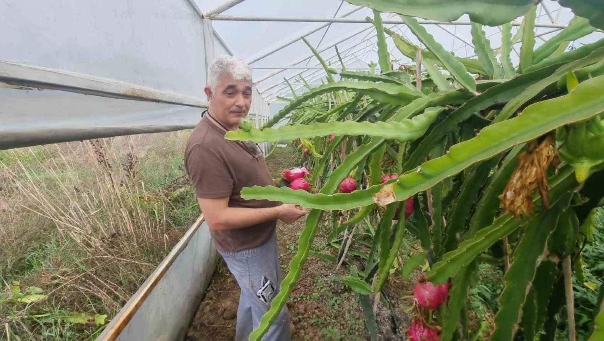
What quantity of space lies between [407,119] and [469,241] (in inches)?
6.7

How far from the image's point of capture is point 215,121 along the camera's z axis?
947 mm

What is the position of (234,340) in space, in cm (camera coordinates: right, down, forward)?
(-28, 71, 126)

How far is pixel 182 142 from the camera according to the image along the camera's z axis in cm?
192

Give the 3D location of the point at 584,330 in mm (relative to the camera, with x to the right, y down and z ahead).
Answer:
(943, 535, 1019)

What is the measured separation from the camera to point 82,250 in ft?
3.75

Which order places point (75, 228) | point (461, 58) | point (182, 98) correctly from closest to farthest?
1. point (461, 58)
2. point (75, 228)
3. point (182, 98)

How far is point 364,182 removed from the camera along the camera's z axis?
126cm

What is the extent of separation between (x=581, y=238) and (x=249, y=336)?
62cm

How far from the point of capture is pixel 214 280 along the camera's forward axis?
1.75m

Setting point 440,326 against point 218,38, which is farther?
point 218,38

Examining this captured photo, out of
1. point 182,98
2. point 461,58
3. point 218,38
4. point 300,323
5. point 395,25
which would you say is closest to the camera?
point 461,58

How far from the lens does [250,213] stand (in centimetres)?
89

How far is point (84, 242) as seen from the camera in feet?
3.83

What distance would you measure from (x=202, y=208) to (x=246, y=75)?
42cm

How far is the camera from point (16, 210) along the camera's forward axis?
99 cm

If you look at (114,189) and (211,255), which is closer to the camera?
(114,189)

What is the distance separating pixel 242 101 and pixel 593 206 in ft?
2.69

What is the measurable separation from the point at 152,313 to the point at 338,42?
421cm

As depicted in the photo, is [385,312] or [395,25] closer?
[385,312]

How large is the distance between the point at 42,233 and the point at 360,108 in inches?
47.1

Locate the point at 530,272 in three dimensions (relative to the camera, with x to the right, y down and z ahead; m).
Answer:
(0.25, 0.11, 0.34)

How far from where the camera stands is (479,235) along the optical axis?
1.17 feet
